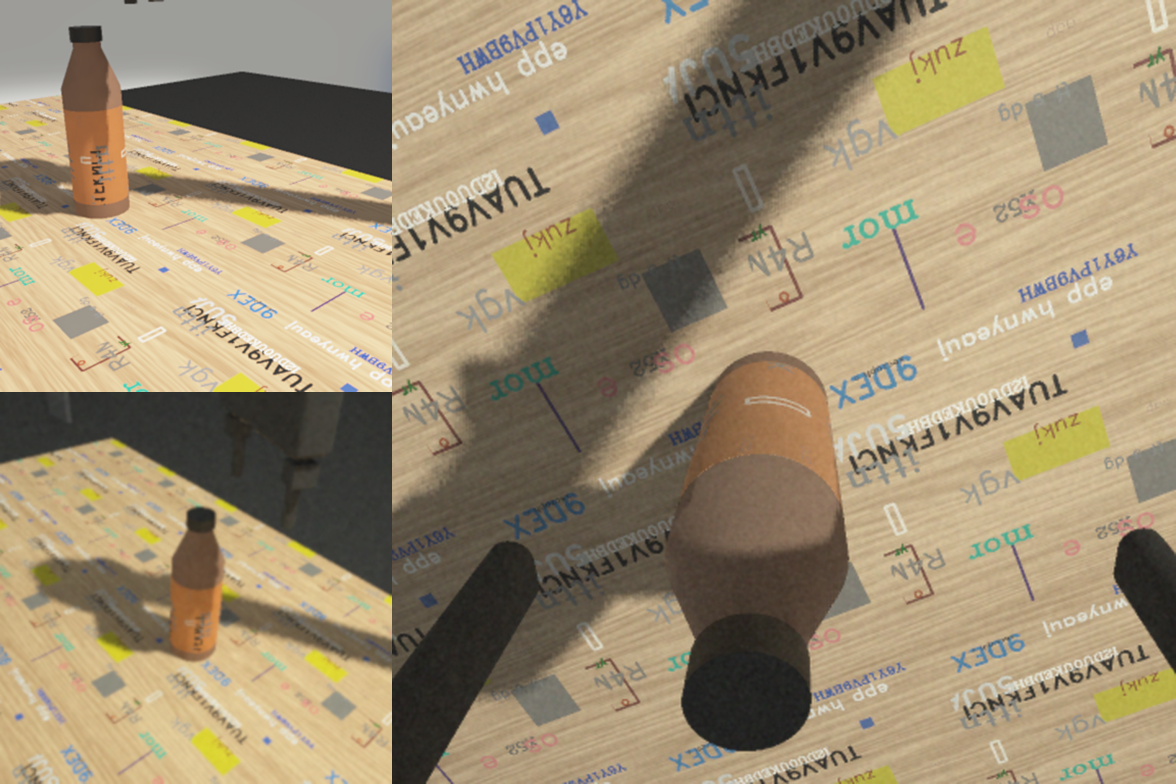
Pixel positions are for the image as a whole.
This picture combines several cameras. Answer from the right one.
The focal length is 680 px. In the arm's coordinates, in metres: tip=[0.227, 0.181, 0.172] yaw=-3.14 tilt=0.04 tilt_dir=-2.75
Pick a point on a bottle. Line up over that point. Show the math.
Bottle: at (757, 551)
Going straight down, the gripper lands at: (803, 302)
Error right in the picture ~ -0.016 m
Error up in the picture ~ -0.032 m
Picture right, in the arm's axes = (cos(yaw), sin(yaw)) = (cos(-3.14), sin(-3.14)) = (-1.000, -0.002)
Picture up, in the arm's axes = (-sin(yaw), cos(yaw)) = (0.002, -1.000)
Move = error right * picture right + error up * picture up = -0.016 * (-1.000, -0.002) + (-0.032) * (0.002, -1.000) = (0.016, 0.032) m
Target = tip + move = (0.227, 0.181) + (0.016, 0.032) = (0.243, 0.213) m
Distance to move = sqrt(0.016**2 + 0.032**2) = 0.036 m
Lined up before the move (within 0.02 m)? 0.036 >= 0.02, so no
